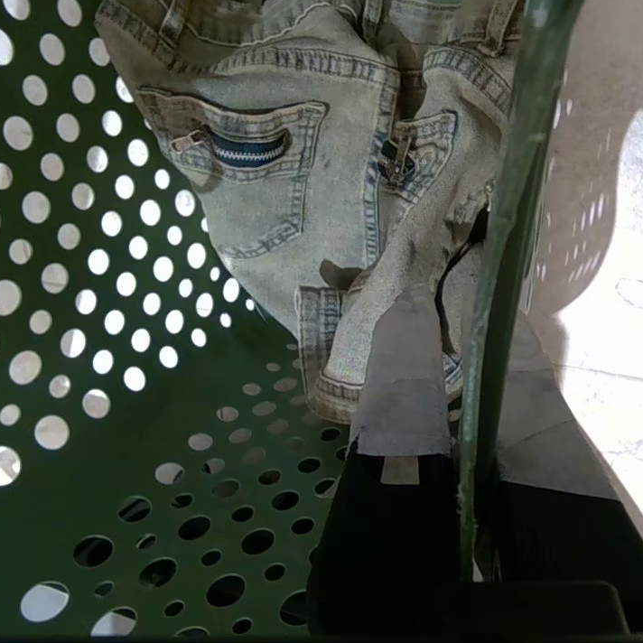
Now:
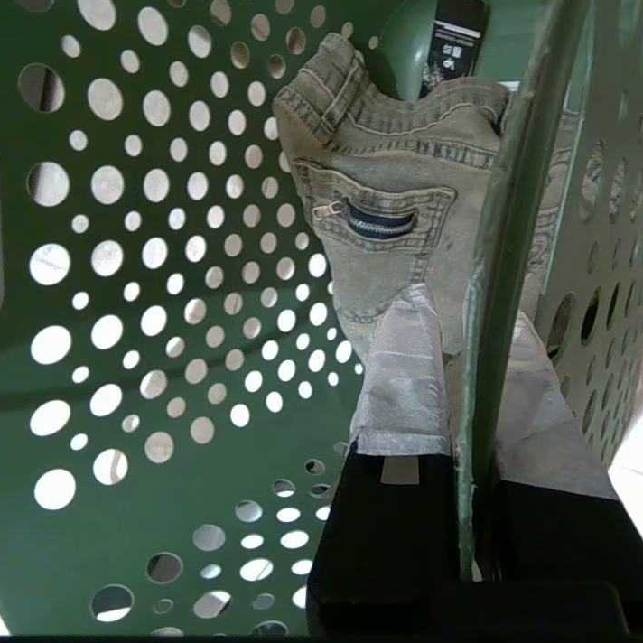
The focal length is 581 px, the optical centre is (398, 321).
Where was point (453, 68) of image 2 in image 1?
out of view
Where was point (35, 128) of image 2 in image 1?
out of view
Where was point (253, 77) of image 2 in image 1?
out of view
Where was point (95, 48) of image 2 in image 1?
out of view
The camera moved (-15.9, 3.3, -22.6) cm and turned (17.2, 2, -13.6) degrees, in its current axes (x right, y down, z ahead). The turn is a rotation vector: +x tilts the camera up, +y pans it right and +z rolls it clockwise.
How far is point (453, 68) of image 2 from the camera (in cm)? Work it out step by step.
Match in image 1: out of view, so can't triangulate
Depth by eye ≈ 40.4 cm
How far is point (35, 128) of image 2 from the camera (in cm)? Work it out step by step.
Match in image 1: out of view, so can't triangulate
Depth by eye ≈ 23.3 cm
